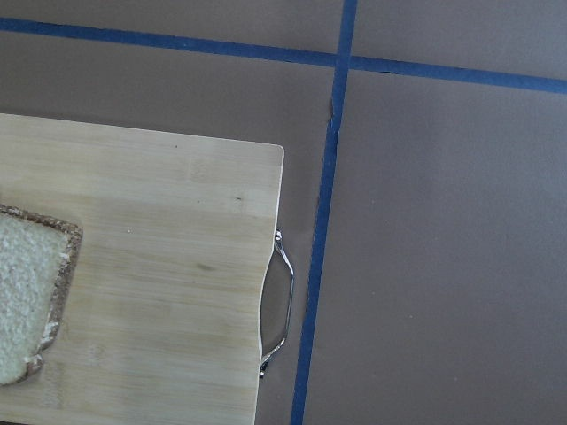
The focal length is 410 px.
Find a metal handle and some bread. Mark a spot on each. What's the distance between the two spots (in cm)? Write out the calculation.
Metal handle: pixel (278, 247), depth ≈ 32.2 cm
Bread: pixel (40, 245), depth ≈ 31.4 cm
Offset across the image ≈ 18.3 cm
Depth offset = 32.2 - 31.4 = 0.8 cm
Total distance = sqrt(offset across the image^2 + depth offset^2) = sqrt(18.3^2 + 0.8^2) = 18.3 cm
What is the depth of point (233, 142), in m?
0.312
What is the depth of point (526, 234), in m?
0.322
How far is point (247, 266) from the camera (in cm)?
31.4
